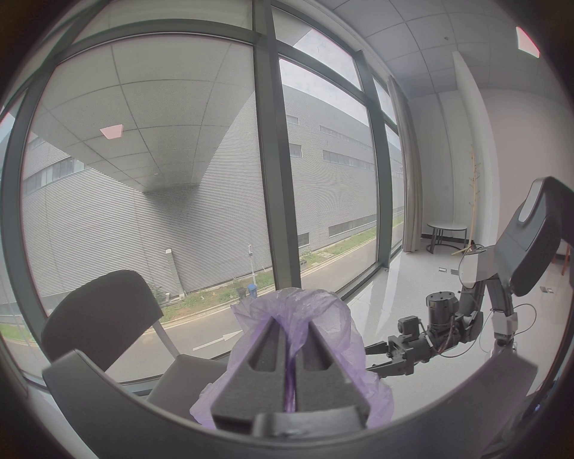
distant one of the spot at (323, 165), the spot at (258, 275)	spot at (323, 165)
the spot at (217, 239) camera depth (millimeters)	722
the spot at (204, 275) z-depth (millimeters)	699
